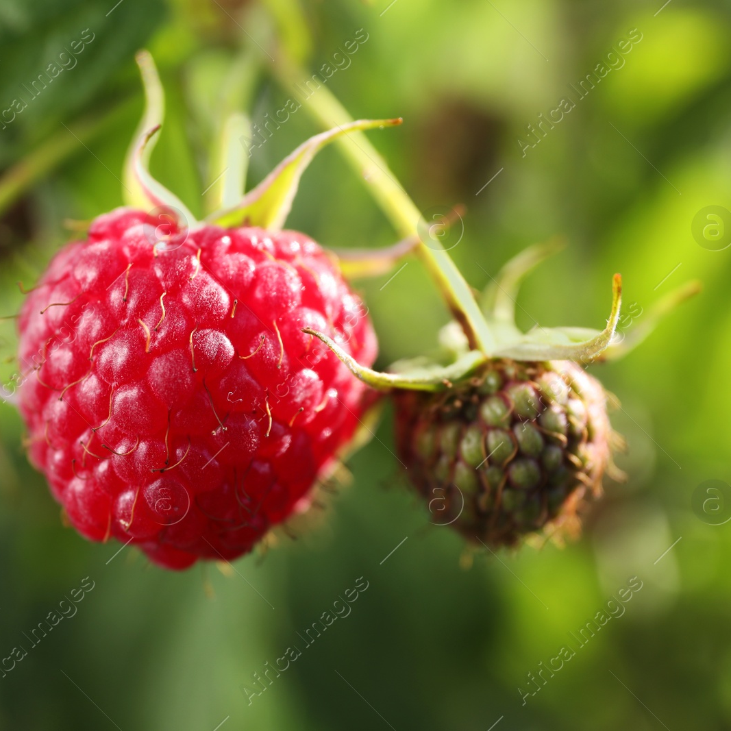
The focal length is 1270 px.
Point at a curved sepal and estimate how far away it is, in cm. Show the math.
Pixel: (286, 181)
Edges: (227, 227), (400, 120)
Apparent size = sqrt((400 - 227)^2 + (227 - 120)^2) = 203 px
Physical size: about 1.1 cm
Depth = focal length * physical size / apparent size = 1270 * 1.1 / 203 = 6.9 cm
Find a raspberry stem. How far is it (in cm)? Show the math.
Pixel: (396, 207)
Edges: (284, 60), (494, 345)
Apparent size = sqrt((494 - 284)^2 + (345 - 60)^2) = 354 px
Physical size: about 2.1 cm
Depth = focal length * physical size / apparent size = 1270 * 2.1 / 354 = 7.5 cm
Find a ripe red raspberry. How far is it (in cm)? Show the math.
Pixel: (190, 383)
Edges: (55, 494), (331, 261)
Apparent size = sqrt((331 - 55)^2 + (494 - 261)^2) = 361 px
Physical size: about 1.9 cm
Depth = focal length * physical size / apparent size = 1270 * 1.9 / 361 = 6.7 cm
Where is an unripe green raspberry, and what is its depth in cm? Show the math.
Pixel: (508, 449)
Edges: (402, 460), (608, 438)
Apparent size = sqrt((608 - 402)^2 + (460 - 438)^2) = 207 px
Physical size: about 1.2 cm
Depth = focal length * physical size / apparent size = 1270 * 1.2 / 207 = 7.4 cm
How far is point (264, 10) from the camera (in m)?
0.095
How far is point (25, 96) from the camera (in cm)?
8.6
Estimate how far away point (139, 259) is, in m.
0.067
